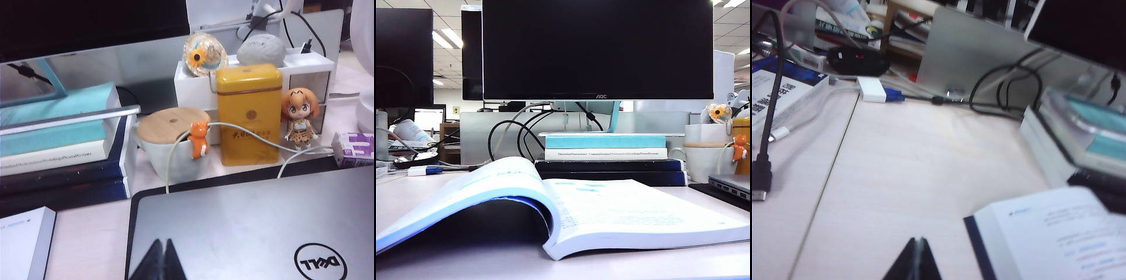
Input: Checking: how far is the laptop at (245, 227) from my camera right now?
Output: ~9.9 in
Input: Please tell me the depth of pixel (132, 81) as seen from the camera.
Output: ~22.6 in
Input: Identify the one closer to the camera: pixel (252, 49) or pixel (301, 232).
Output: Pixel (301, 232)
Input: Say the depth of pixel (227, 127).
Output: ~14.7 in
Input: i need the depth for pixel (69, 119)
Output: ~14.4 in
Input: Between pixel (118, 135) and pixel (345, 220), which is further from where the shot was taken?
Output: Pixel (118, 135)
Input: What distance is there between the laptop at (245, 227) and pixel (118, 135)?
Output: ~10.0 in
